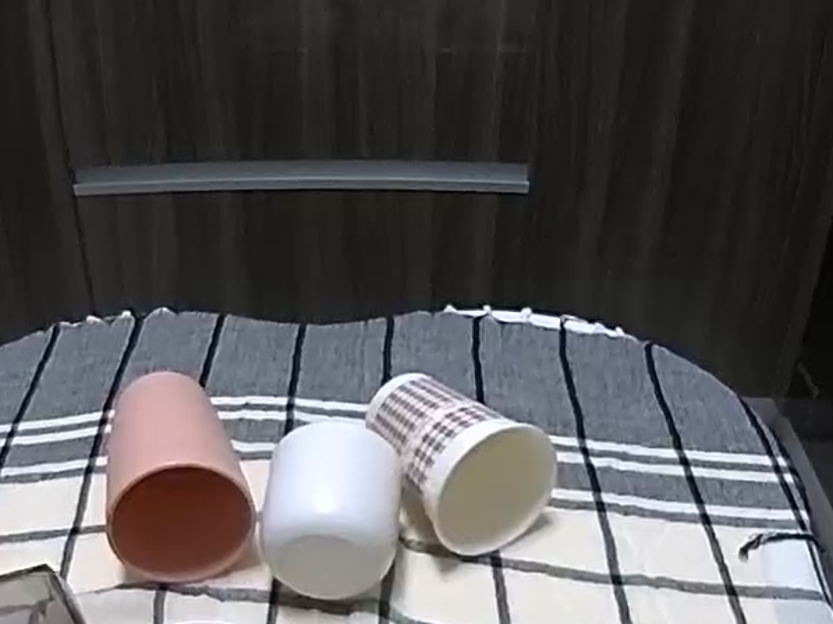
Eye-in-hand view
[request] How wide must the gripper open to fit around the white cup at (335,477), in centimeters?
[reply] About 6.2 cm, judging by the image.
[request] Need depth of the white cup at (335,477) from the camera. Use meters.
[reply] The depth is 0.396 m.
